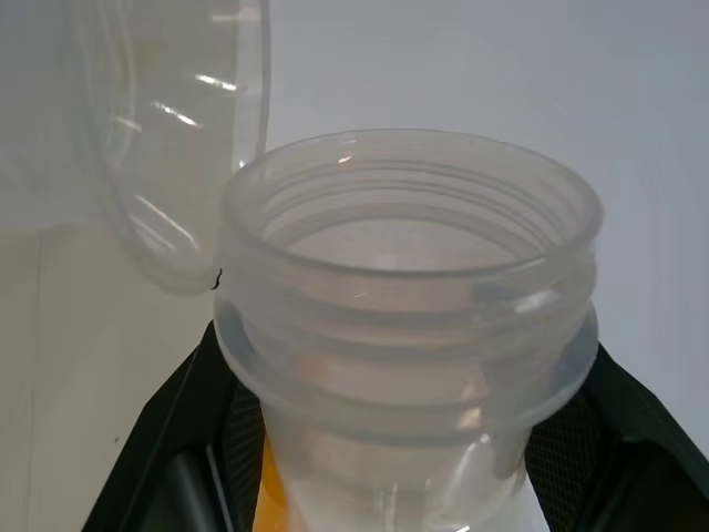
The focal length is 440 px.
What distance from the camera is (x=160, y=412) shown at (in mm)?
63

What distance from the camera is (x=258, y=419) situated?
65mm

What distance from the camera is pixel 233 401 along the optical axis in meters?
0.065

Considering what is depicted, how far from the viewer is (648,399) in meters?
0.075

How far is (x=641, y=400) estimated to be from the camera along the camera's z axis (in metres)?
0.070
